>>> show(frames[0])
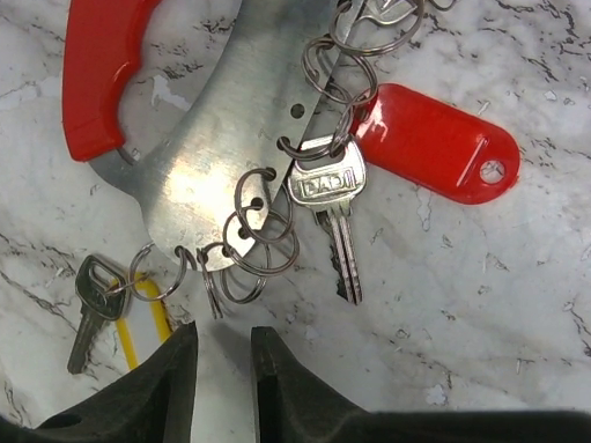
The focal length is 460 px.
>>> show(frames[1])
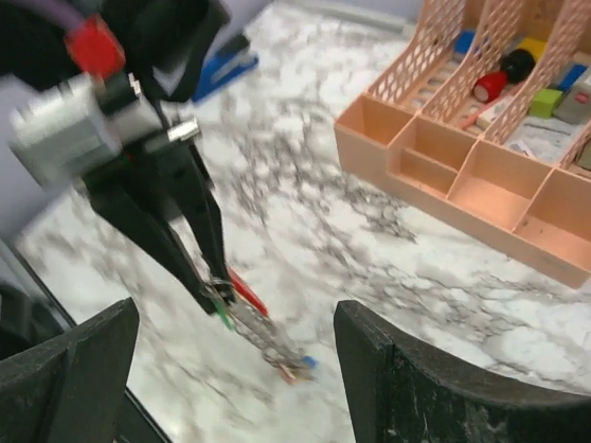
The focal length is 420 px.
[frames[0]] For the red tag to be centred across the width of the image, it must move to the left.
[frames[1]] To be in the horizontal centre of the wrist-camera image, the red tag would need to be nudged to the right.
